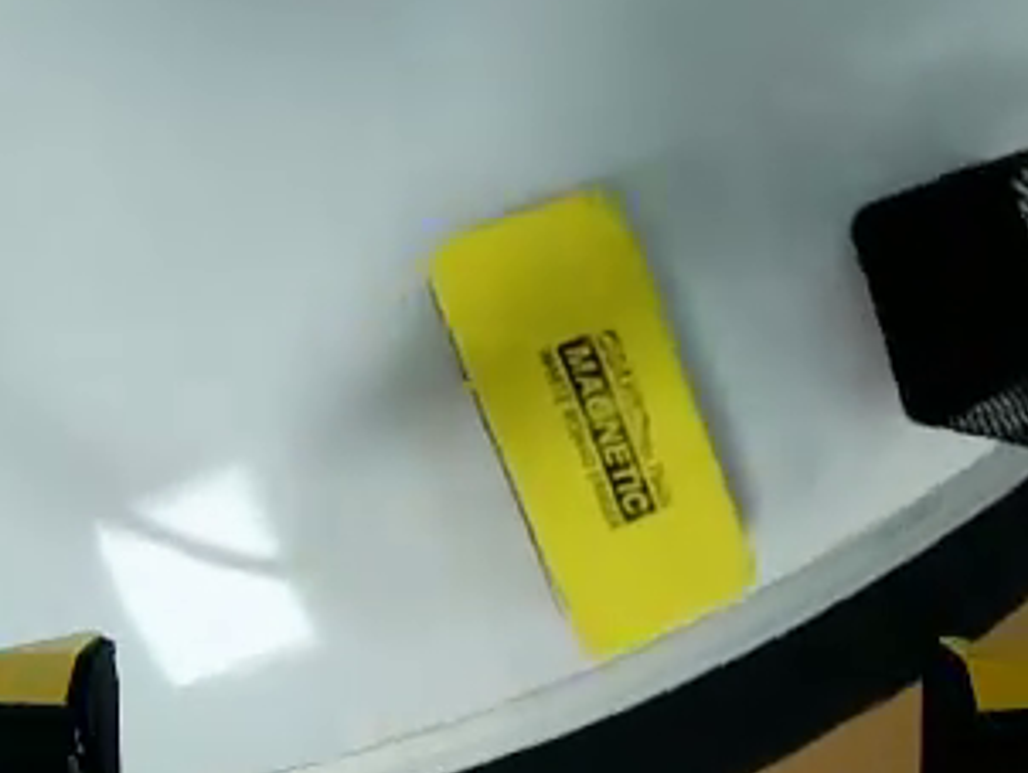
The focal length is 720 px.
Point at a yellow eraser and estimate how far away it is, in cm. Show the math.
Location: (546, 291)
Endpoints: (502, 458), (689, 384)
Apparent size = √((689 − 502)² + (458 − 384)²) = 201 px
Actual size ≈ 4.8 cm
Distance = focal length × actual size ÷ apparent size = 720 × 4.8 ÷ 201 = 17.2 cm
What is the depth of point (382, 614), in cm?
18.7
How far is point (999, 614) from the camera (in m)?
0.215
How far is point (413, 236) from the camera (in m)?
0.189
